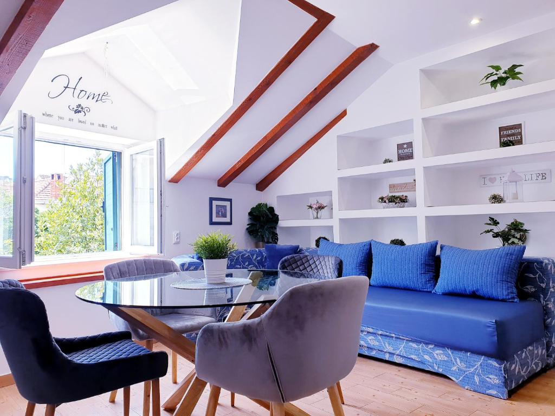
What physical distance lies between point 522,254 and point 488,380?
91 centimetres

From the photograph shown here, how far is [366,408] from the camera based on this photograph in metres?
2.46

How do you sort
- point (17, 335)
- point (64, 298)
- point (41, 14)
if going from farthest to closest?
point (64, 298) > point (41, 14) > point (17, 335)

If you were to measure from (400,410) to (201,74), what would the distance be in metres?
3.14

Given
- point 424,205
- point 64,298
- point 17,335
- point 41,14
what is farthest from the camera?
point 424,205

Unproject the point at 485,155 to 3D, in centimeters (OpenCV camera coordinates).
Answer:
(182, -46, 368)

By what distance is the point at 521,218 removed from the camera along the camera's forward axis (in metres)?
3.87

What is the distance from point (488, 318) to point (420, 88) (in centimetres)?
239

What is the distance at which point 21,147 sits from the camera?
301cm

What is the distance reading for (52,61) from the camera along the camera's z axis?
144 inches

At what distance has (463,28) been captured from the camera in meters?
3.53

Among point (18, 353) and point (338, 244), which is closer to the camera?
point (18, 353)

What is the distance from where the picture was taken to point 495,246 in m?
4.09

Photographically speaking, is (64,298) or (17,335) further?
(64,298)

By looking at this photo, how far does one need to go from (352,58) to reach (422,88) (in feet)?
2.49

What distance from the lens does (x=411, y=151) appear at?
4.46 metres

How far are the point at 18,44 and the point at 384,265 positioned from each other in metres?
3.10

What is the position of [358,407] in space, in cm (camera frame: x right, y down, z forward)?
(48, 117, 248)

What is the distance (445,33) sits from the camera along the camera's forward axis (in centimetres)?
362

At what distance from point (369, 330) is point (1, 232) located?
2.85 m

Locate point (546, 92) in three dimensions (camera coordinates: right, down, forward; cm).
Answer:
(212, -91, 332)

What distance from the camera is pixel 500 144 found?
3.74 m

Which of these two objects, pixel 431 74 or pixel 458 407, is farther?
pixel 431 74
